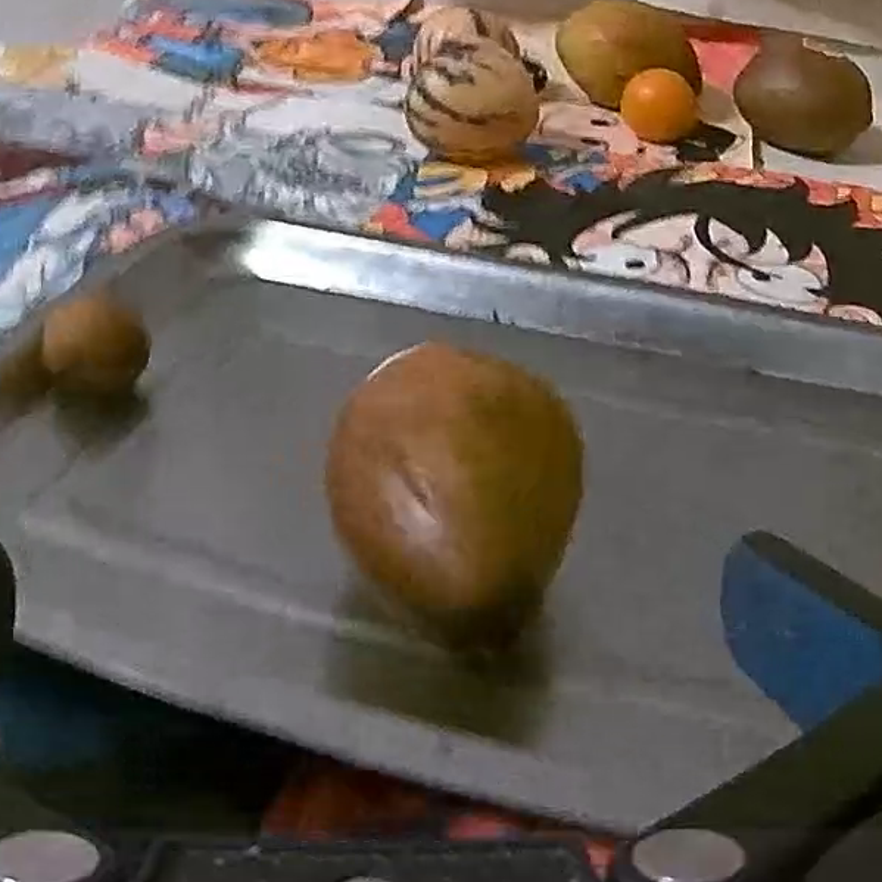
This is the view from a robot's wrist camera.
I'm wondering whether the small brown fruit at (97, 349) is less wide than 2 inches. yes
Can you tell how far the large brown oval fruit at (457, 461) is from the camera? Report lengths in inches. 7.8
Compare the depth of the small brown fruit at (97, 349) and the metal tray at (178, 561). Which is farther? small brown fruit
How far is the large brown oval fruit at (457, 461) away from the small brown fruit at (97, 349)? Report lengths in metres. 0.135
